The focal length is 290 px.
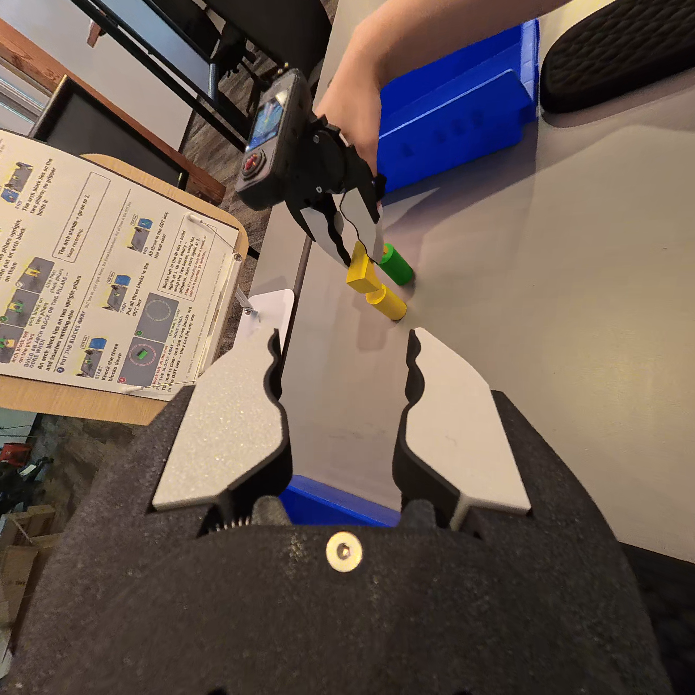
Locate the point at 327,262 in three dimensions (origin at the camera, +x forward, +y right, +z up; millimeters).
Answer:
(541, -37, 157)

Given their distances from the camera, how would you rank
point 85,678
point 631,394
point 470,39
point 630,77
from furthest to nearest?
point 630,77
point 470,39
point 631,394
point 85,678

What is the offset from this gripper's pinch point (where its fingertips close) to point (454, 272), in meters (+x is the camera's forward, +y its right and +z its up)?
(0.239, 0.142, 0.090)

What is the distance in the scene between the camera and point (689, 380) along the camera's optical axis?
0.766 ft

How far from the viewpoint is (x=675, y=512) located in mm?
218

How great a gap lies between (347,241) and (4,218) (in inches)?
17.66

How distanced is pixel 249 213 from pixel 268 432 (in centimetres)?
273.1

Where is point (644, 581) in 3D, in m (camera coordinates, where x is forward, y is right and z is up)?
(0.206, 0.210, -0.166)

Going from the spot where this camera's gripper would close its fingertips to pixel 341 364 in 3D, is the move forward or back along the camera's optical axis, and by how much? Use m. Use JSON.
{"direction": "forward", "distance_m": 0.308}

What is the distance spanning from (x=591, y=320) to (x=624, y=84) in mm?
270

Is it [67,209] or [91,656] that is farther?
[67,209]

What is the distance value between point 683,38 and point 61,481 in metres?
5.357

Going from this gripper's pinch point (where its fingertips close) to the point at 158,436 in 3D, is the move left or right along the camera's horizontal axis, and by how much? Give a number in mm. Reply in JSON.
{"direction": "left", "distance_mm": 47}

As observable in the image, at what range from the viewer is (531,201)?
0.350 meters

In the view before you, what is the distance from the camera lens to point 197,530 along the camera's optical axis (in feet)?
0.182

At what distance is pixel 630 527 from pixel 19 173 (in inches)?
28.47

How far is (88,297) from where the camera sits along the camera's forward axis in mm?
367

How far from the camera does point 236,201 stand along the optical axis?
2.677 m

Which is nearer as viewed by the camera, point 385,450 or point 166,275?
point 385,450

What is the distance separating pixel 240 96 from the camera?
11.158 feet

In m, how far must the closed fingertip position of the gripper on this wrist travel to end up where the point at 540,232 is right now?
0.317

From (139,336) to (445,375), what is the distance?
428 millimetres

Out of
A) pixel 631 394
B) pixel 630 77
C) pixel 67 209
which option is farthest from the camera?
pixel 67 209

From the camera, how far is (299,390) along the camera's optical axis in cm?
48.8

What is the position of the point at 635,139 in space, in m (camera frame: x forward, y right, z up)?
(0.304, 0.301, 0.217)

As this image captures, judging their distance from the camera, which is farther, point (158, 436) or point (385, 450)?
point (385, 450)

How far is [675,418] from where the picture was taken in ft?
0.760
